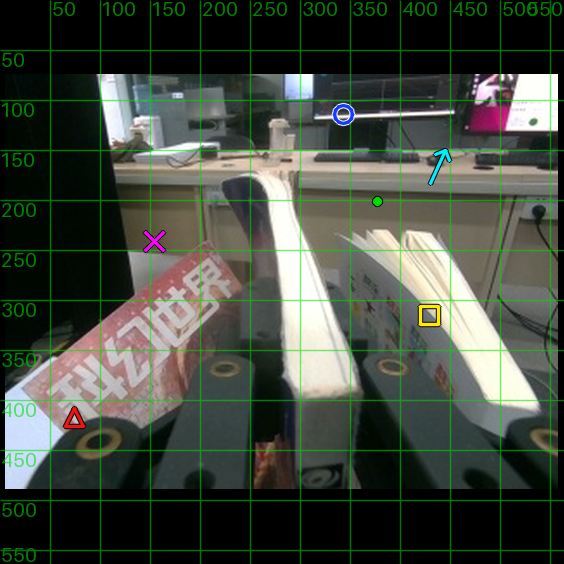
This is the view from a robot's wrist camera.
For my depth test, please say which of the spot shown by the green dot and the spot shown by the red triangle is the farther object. spot shown by the green dot
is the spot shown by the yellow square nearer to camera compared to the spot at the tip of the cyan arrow yes
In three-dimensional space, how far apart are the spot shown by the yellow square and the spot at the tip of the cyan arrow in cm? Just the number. 184
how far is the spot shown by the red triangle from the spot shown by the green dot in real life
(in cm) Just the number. 138
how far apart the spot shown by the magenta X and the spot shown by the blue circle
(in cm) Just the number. 106
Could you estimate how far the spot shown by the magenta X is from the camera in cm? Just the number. 179
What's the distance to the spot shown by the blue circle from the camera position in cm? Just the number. 175
